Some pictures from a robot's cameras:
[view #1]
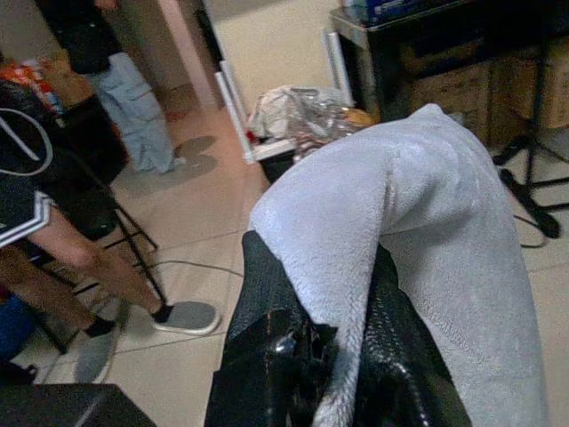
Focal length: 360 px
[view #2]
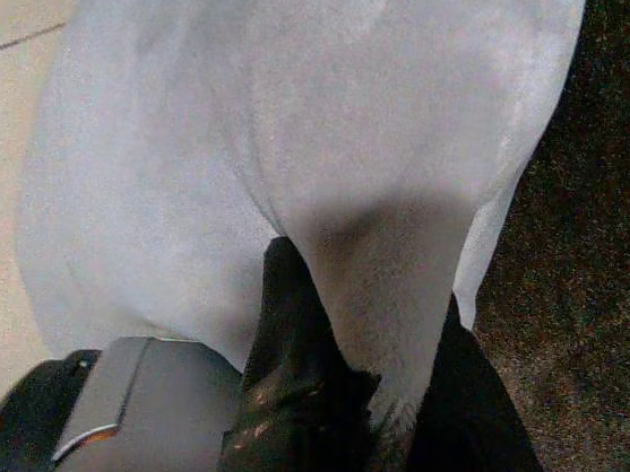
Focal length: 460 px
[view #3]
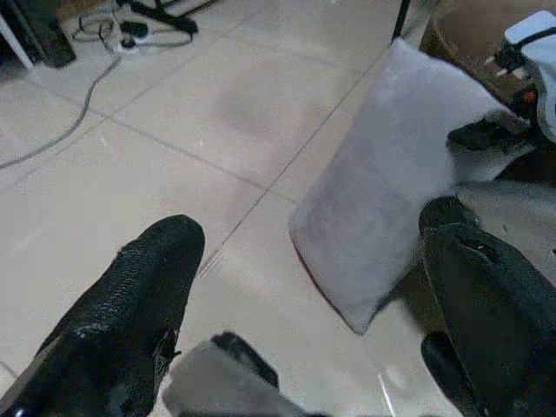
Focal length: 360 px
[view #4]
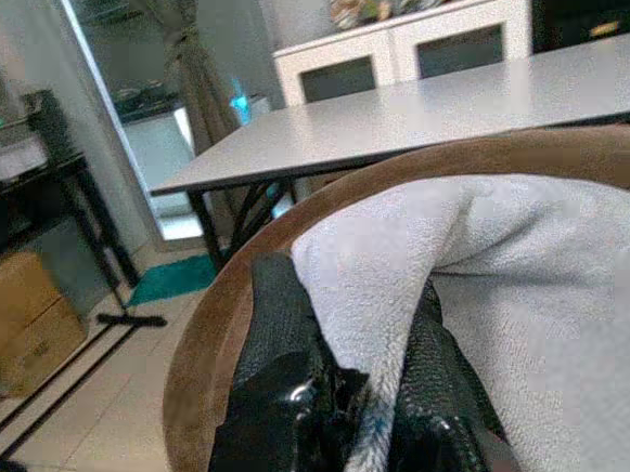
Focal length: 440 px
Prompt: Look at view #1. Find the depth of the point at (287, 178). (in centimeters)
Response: ~8.6 cm.

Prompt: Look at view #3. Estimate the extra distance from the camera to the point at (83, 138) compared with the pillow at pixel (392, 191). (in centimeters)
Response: ~47.1 cm.

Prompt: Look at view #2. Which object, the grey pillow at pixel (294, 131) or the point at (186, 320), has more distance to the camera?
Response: The point at (186, 320).

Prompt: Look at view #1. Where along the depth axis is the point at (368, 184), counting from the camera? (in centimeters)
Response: ~7.5 cm.

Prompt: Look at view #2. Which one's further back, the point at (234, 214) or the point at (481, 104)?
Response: The point at (234, 214).

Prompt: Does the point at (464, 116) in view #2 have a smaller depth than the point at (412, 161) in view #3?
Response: Yes.

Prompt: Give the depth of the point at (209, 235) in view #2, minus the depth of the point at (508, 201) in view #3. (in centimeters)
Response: -23.9 cm.

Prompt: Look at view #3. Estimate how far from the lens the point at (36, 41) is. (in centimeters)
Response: ~111.6 cm.

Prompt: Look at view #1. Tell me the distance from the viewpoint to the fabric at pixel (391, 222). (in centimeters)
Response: ~8.5 cm.

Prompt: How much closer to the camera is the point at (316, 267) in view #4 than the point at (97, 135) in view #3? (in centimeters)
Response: 89.2 cm.

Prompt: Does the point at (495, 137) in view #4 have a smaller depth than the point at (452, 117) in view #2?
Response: No.

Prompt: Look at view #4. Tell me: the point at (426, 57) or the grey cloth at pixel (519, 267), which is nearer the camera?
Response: The grey cloth at pixel (519, 267).

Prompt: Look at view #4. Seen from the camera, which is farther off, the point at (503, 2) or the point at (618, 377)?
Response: The point at (503, 2).

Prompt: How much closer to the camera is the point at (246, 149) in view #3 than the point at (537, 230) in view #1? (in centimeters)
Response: 15.5 cm.

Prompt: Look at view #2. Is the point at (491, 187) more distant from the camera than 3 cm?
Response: Yes.

